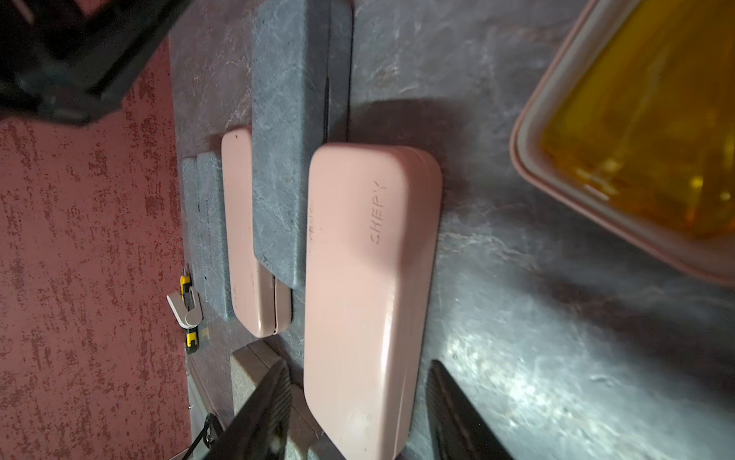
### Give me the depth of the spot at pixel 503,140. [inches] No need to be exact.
4 in

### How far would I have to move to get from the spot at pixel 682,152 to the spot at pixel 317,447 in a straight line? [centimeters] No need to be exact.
22 cm

